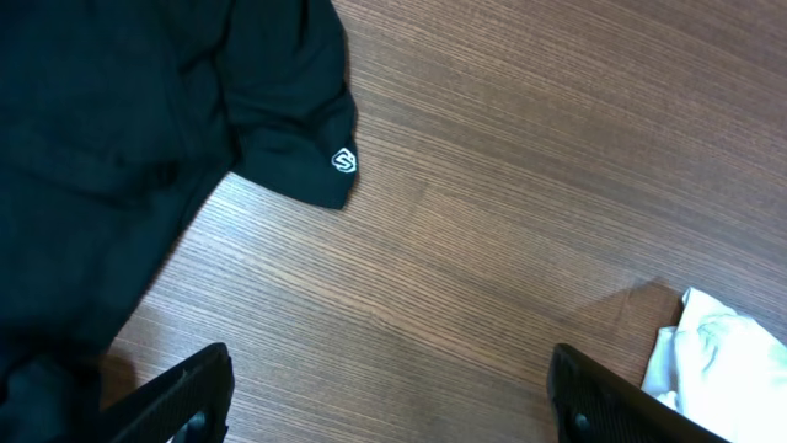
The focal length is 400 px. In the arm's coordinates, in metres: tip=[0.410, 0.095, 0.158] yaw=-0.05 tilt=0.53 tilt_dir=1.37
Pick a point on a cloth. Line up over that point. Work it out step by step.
Cloth: pixel (717, 367)
Going straight down, the gripper lands at: (370, 291)
Error right in the image ≈ 0.243 m
Error up in the image ≈ -0.053 m
Image right, in the arm's axes = (cos(yaw), sin(yaw)) = (cos(-0.05), sin(-0.05)) = (0.999, -0.050)
Image up, in the arm's axes = (-sin(yaw), cos(yaw)) = (0.050, 0.999)
Move = error right × image right + error up × image up = 0.243 × (0.999, -0.050) + (-0.053) × (0.050, 0.999) = (0.240, -0.065) m
Goal = tip + move = (0.410, 0.095) + (0.240, -0.065) = (0.650, 0.030) m
Distance to move = √(0.240² + (-0.065)²) = 0.249 m
Already lined up (within 0.02 m)? 0.249 ≥ 0.02, so no
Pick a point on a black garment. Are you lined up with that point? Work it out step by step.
Black garment: pixel (165, 91)
Going straight down, the gripper lands at: (370, 291)
Error right in the image ≈ -0.121 m
Error up in the image ≈ 0.118 m
Image right, in the arm's axes = (cos(yaw), sin(yaw)) = (cos(-0.05), sin(-0.05)) = (0.999, -0.050)
Image up, in the arm's axes = (-sin(yaw), cos(yaw)) = (0.050, 0.999)
Move = error right × image right + error up × image up = -0.121 × (0.999, -0.050) + 0.118 × (0.050, 0.999) = (-0.115, 0.124) m
Goal = tip + move = (0.410, 0.095) + (-0.115, 0.124) = (0.295, 0.219) m
Distance to move = √((-0.115)² + 0.124²) = 0.169 m
Lined up (within 0.02 m)? 0.169 ≥ 0.02, so no
